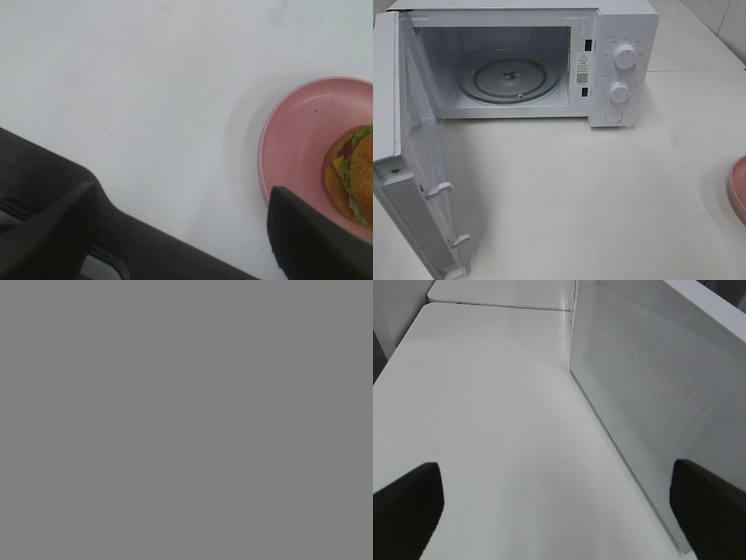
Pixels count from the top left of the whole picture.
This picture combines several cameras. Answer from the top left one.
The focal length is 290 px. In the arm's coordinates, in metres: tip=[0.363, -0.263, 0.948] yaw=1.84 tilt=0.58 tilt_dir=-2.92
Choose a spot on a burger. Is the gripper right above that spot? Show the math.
Burger: at (355, 178)
Where the gripper would land: (176, 197)
Offset right in the image ≈ 0.157 m
Offset up in the image ≈ 0.018 m
Image right, in the arm's axes = (cos(yaw), sin(yaw)) = (cos(1.84), sin(1.84)) = (-0.266, 0.964)
Image up, in the arm's axes = (-sin(yaw), cos(yaw)) = (-0.964, -0.266)
Move = offset right × image right + offset up × image up = 0.157 × (-0.266, 0.964) + 0.018 × (-0.964, -0.266) = (-0.059, 0.147) m
New position = tip + move = (0.363, -0.263) + (-0.059, 0.147) = (0.304, -0.116) m
Length of the move = √((-0.059)² + 0.147²) = 0.158 m
Lined up (within 0.02 m)? 0.158 ≥ 0.02, so no
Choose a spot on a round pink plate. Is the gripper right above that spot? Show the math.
Round pink plate: at (291, 134)
Where the gripper would land: (176, 197)
Offset right in the image ≈ 0.132 m
Offset up in the image ≈ 0.071 m
Image right, in the arm's axes = (cos(yaw), sin(yaw)) = (cos(1.84), sin(1.84)) = (-0.266, 0.964)
Image up, in the arm's axes = (-sin(yaw), cos(yaw)) = (-0.964, -0.266)
Move = offset right × image right + offset up × image up = 0.132 × (-0.266, 0.964) + 0.071 × (-0.964, -0.266) = (-0.104, 0.108) m
New position = tip + move = (0.363, -0.263) + (-0.104, 0.108) = (0.259, -0.155) m
Length of the move = √((-0.104)² + 0.108²) = 0.150 m
Lined up (within 0.02 m)? 0.150 ≥ 0.02, so no
